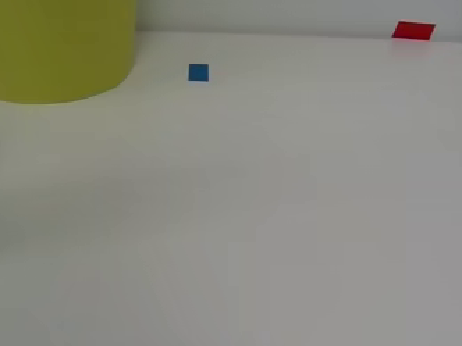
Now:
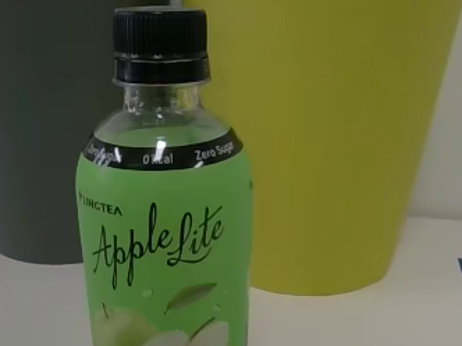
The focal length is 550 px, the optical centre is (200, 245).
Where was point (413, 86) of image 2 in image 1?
out of view
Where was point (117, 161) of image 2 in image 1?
out of view
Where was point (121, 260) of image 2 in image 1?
out of view
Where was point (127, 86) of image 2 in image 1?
out of view
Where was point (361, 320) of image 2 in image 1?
[93, 118]
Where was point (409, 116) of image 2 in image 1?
out of view
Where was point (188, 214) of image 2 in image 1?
out of view
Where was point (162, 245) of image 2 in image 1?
out of view
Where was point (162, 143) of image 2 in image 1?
out of view
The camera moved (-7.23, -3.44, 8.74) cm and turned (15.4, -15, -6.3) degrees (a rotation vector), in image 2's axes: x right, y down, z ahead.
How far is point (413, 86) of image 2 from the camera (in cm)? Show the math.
In image 1: out of view, so can't triangulate
Depth ≈ 34.2 cm
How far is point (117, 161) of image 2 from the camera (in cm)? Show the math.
In image 1: out of view, so can't triangulate
Depth ≈ 16.9 cm
